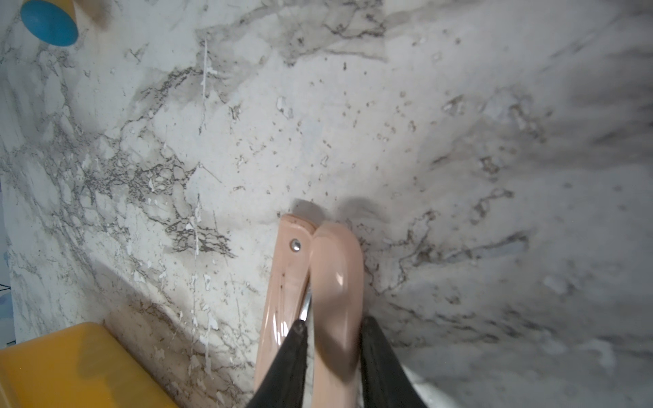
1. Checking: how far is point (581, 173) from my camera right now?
6.6 cm
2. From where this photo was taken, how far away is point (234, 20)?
11.9 cm
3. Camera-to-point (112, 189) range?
19.6 cm
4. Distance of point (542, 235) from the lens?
7.1 cm
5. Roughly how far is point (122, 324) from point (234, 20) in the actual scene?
25.6 cm
